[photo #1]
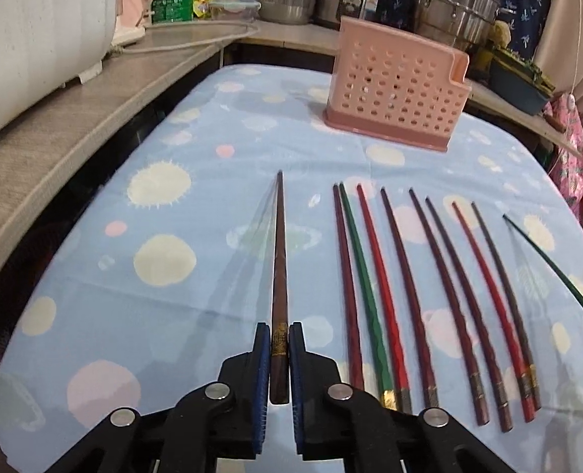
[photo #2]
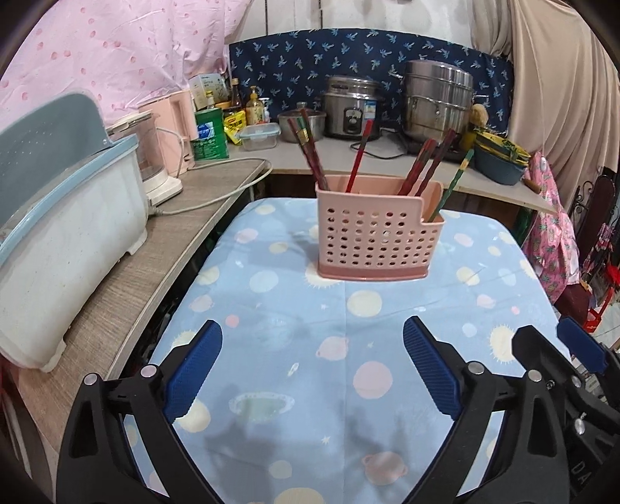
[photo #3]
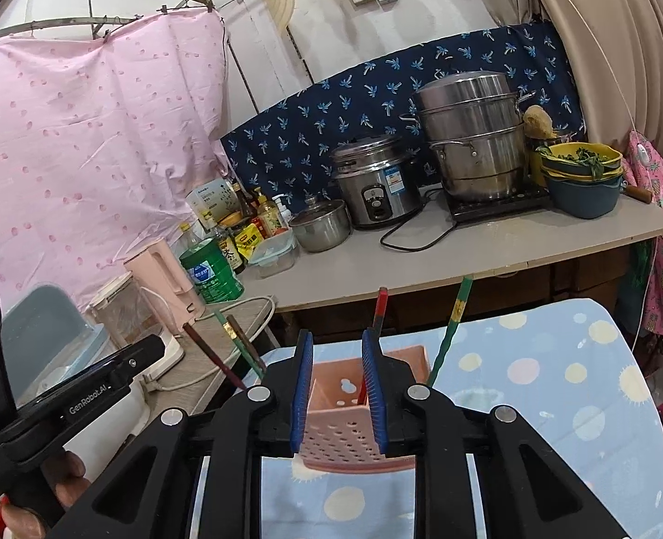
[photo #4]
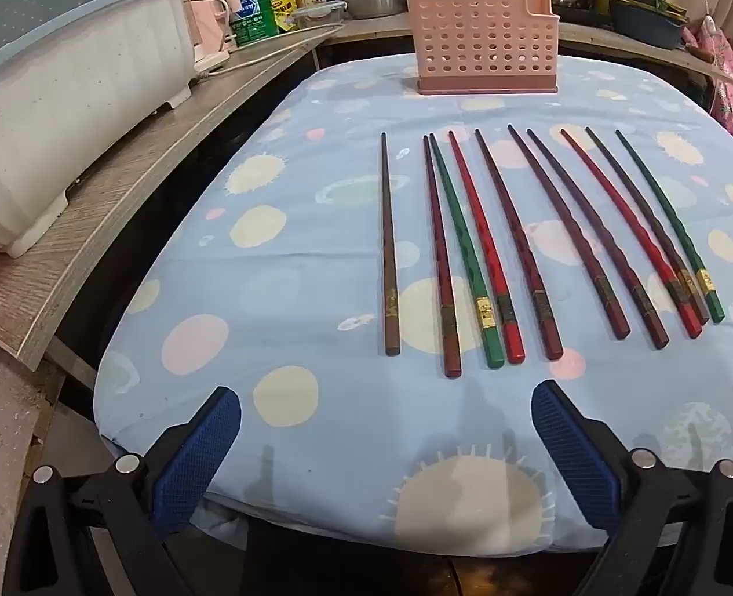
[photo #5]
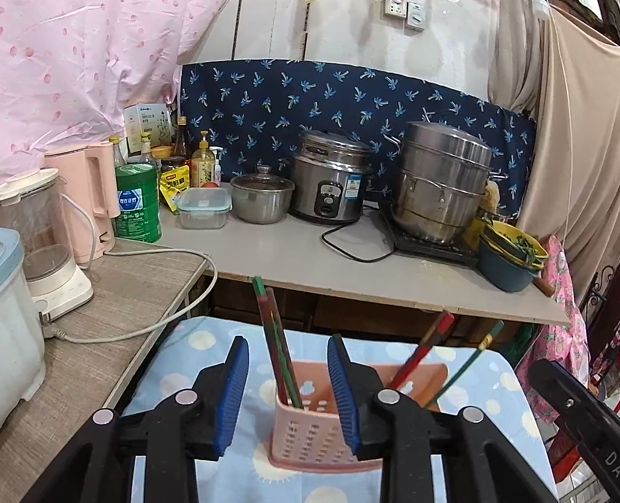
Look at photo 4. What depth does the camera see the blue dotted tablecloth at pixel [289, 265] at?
23.2 centimeters
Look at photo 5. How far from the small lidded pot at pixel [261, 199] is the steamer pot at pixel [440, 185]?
48.2 centimeters
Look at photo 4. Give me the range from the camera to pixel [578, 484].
7.2 centimeters
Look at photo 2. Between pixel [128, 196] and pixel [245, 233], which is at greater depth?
Pixel [245, 233]
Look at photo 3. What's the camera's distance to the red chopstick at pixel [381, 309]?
24.4 centimeters
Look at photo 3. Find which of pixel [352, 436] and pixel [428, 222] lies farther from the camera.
Pixel [428, 222]
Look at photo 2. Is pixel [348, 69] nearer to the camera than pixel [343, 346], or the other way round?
Pixel [343, 346]
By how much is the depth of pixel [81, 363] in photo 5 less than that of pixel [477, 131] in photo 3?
27.1 centimeters
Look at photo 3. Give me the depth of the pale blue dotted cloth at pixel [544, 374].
28.5 centimeters
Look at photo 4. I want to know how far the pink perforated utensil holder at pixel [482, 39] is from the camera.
31.5 centimeters
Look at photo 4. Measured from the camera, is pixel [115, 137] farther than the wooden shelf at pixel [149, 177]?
Yes
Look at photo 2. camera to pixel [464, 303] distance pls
31.1 centimeters
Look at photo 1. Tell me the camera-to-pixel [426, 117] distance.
36.4 centimeters
